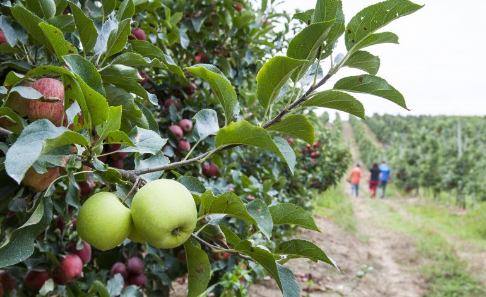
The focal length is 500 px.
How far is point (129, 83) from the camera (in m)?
0.721
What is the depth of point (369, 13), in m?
0.603
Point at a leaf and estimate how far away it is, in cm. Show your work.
Position in the image: (30, 147)
Edge pixels: (7, 172), (52, 123)
Span in pixels = sqrt((52 - 7)^2 + (172 - 123)^2) = 67 px
True span: about 6.6 cm
Depth = focal length * true span / span in pixels = 500 * 6.6 / 67 = 49.3 cm
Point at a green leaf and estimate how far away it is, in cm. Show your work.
Position in the image: (371, 88)
Edge pixels: (339, 79), (403, 96)
Span in pixels = sqrt((403 - 339)^2 + (96 - 79)^2) = 66 px
True span: about 8.2 cm
Depth = focal length * true span / span in pixels = 500 * 8.2 / 66 = 62.1 cm
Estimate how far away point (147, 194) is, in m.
0.559
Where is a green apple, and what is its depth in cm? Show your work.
Position in the image: (164, 213)
Edge pixels: (152, 181), (177, 246)
Span in pixels = sqrt((177 - 152)^2 + (246 - 181)^2) = 70 px
True span: about 7.7 cm
Depth = focal length * true span / span in pixels = 500 * 7.7 / 70 = 55.0 cm
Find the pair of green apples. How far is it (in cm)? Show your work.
Position in the image: (144, 218)
Edge pixels: (76, 225), (196, 209)
Span in pixels = sqrt((196 - 76)^2 + (225 - 209)^2) = 121 px
True span: about 13.8 cm
Depth = focal length * true span / span in pixels = 500 * 13.8 / 121 = 57.0 cm
